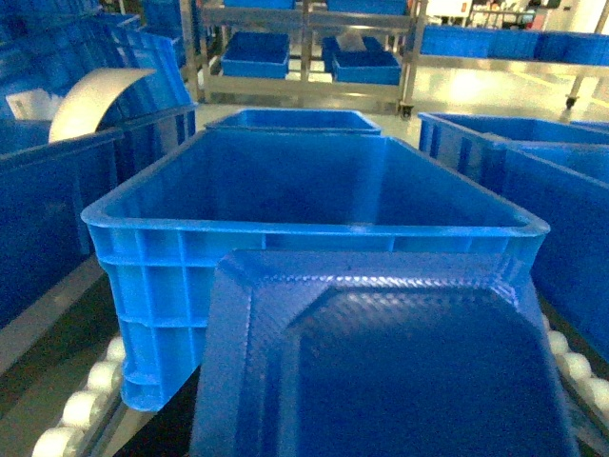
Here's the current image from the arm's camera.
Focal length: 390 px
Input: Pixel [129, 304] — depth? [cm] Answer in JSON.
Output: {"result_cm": 26.9}
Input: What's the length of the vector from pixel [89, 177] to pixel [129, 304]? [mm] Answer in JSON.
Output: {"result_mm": 349}
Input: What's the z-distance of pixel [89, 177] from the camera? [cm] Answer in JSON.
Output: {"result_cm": 53.5}
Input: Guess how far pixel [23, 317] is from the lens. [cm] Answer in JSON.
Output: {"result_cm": 38.2}
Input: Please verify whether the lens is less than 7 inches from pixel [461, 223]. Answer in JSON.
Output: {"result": false}
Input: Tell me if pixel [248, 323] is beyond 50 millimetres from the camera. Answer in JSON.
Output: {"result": true}
